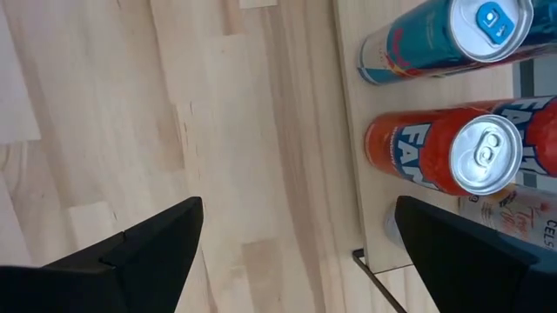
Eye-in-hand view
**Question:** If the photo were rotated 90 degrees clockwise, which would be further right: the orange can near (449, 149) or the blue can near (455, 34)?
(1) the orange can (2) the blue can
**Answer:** 2

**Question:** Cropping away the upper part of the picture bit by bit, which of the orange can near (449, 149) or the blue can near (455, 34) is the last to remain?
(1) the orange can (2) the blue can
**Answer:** 1

